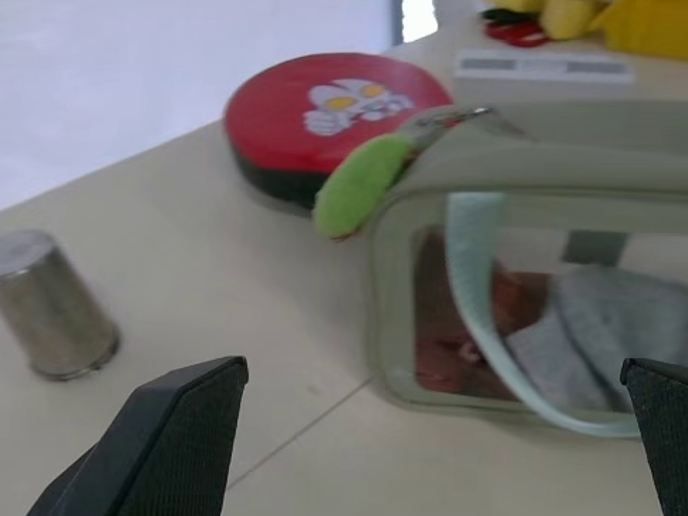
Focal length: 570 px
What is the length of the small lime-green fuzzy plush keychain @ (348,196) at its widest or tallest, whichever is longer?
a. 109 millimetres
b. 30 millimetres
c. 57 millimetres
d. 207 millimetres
c. 57 millimetres
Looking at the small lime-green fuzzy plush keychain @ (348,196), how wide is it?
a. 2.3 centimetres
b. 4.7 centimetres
a. 2.3 centimetres
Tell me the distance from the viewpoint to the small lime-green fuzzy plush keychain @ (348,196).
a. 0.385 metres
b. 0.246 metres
b. 0.246 metres
